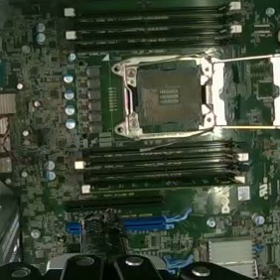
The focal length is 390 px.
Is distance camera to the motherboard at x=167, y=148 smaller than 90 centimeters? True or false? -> True
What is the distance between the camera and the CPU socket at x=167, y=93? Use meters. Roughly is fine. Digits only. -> 0.36
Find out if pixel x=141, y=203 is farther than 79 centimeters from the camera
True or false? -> False
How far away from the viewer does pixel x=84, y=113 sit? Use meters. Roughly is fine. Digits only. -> 0.35
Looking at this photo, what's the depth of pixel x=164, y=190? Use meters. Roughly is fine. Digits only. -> 0.37
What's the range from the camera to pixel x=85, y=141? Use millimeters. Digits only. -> 356
